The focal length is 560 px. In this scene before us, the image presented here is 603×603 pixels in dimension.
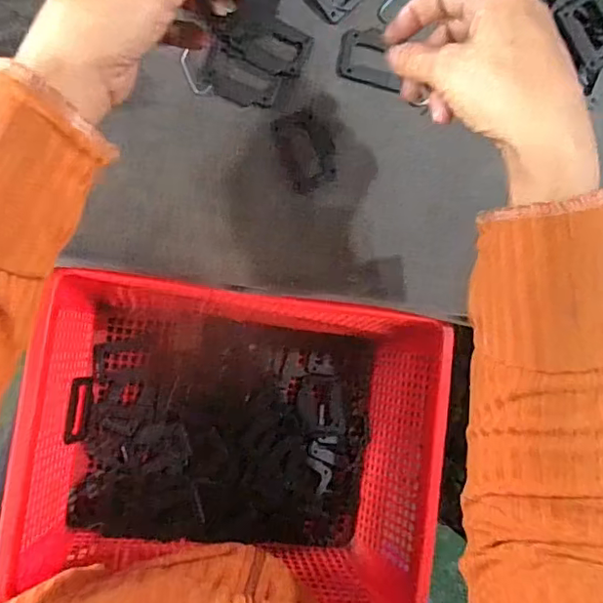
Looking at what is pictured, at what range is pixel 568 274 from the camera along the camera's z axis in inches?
10.38

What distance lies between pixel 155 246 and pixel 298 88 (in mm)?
144

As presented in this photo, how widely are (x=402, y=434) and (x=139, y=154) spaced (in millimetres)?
300

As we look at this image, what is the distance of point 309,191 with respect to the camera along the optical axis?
1.259ft

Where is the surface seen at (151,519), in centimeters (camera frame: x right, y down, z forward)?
(-12.4, 18.1, 45.7)

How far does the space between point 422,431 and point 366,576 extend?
13.2 centimetres

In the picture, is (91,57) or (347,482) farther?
(347,482)

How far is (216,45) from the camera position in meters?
0.367

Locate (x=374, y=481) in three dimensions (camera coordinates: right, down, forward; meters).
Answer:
(0.063, 0.158, 0.493)

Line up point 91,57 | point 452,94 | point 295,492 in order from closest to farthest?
point 91,57 → point 452,94 → point 295,492

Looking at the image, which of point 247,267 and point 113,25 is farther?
point 247,267

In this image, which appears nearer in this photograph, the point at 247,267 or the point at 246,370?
the point at 247,267

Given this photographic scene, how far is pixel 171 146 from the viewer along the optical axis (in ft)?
1.194

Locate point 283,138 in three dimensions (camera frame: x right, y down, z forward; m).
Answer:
(-0.013, -0.110, 0.379)

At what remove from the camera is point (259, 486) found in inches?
18.61

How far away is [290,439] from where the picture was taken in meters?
0.483

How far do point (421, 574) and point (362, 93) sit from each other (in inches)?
13.80

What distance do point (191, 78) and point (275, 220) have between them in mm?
108

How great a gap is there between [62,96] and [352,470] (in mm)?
388

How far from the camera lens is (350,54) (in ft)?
1.273

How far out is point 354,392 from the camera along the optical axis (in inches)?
20.11

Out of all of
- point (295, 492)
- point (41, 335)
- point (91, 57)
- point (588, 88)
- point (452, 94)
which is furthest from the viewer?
point (295, 492)

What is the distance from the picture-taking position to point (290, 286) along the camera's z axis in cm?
38.1
